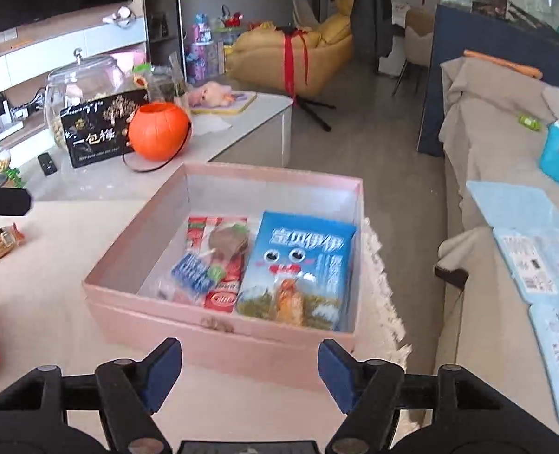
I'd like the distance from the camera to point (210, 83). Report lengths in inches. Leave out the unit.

42.7

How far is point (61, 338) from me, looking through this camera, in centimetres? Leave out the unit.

25.0

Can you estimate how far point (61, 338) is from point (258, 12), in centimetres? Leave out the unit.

463.5

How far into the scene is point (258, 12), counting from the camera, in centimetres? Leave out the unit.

387.5

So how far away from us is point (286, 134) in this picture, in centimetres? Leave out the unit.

123.7

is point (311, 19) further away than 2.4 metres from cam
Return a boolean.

True

